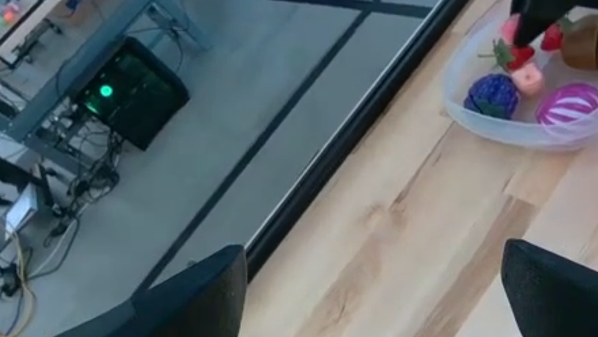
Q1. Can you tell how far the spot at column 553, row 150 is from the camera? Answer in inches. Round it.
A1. 15 in

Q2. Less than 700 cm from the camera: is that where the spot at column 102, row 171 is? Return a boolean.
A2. true

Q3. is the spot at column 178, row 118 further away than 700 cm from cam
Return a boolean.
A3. false

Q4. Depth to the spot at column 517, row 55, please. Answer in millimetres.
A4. 435 mm

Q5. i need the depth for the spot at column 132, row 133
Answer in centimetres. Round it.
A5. 277 cm

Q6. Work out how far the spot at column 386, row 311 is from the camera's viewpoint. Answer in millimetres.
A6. 389 mm

